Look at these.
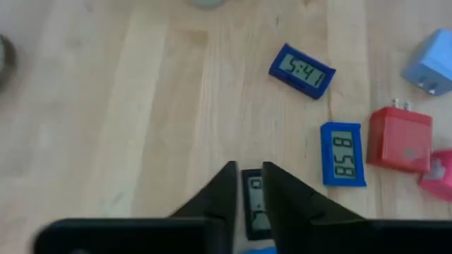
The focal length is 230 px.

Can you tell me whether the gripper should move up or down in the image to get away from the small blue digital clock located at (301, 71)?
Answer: down
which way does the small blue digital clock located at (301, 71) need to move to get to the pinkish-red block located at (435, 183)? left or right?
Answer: right
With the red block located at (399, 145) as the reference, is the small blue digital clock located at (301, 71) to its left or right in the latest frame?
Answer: left
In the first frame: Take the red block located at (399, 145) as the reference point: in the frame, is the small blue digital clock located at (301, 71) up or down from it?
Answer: up
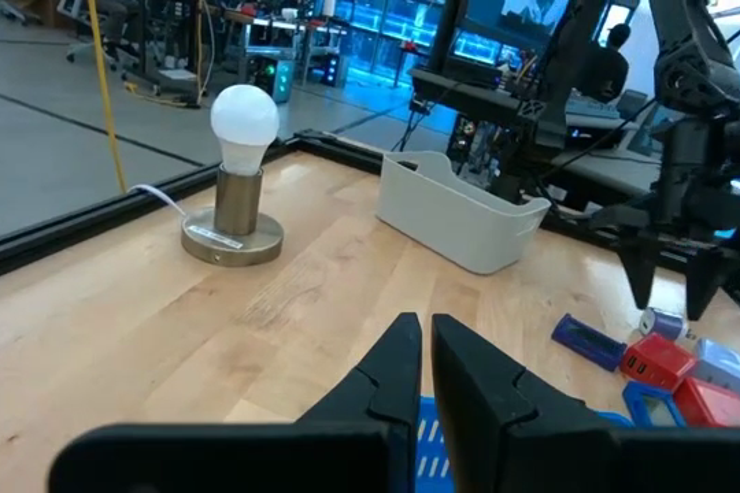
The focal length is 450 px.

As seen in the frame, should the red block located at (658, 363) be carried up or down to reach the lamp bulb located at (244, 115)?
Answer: up
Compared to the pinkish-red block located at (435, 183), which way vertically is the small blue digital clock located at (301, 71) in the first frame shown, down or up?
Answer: up
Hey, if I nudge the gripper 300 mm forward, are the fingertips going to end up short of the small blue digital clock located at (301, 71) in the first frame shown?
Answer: nope
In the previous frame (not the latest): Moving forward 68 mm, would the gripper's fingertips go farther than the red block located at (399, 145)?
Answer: nope
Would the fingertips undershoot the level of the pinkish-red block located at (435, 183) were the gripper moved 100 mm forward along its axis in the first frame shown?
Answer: nope
